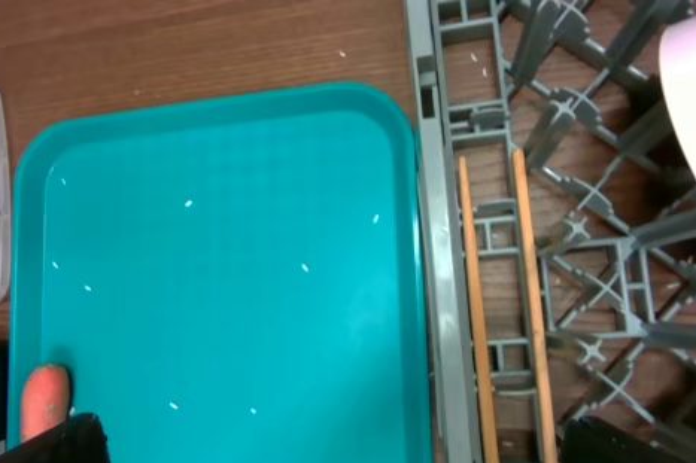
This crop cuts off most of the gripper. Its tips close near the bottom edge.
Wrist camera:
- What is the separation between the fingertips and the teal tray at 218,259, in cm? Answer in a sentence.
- The straight-line distance between the gripper tips and the teal tray at 218,259 is 25.6 centimeters.
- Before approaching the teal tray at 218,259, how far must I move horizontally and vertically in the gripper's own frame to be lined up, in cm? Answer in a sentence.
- Aligning the claw with the teal tray at 218,259 in the gripper frame takes 8.3 centimeters left and 6.4 centimeters down.
